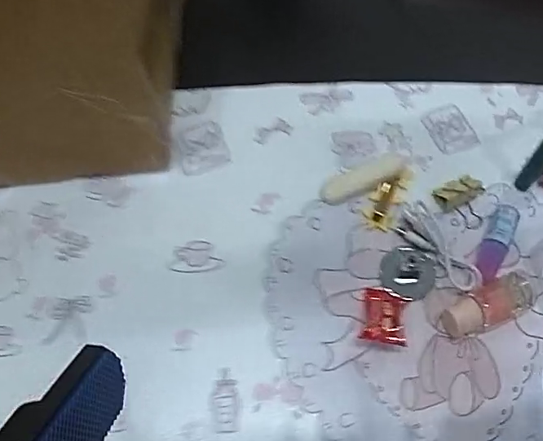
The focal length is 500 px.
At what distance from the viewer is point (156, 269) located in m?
0.326

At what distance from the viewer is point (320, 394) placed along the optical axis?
0.937 ft

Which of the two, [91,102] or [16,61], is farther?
[91,102]

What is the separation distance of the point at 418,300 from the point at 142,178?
0.694 ft

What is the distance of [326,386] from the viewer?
28.7cm

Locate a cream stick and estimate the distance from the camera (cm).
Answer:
[365, 178], 33.6 cm

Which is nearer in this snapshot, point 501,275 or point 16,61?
point 16,61

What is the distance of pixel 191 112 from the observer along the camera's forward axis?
383 mm

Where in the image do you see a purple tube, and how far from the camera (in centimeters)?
[497, 239], 30.5 centimeters

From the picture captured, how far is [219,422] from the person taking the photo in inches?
11.06

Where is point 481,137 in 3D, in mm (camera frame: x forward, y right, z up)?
(363, 163, 65)

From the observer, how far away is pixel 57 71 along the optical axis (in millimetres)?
258

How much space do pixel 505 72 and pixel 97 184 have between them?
1.155 feet

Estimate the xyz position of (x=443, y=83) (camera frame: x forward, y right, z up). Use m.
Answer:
(0.388, 0.141, 0.114)

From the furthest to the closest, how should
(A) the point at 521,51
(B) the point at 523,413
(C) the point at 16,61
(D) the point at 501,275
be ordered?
(A) the point at 521,51, (D) the point at 501,275, (B) the point at 523,413, (C) the point at 16,61

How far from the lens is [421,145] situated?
0.361m

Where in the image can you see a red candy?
(383, 316)

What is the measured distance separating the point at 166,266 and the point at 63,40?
0.158m

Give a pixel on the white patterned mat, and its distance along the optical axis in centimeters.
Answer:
(129, 316), 31.2 centimeters

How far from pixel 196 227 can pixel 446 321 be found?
17.5 cm

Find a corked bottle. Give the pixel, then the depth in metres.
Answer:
(487, 304), 0.283 metres

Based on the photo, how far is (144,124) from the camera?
309 millimetres
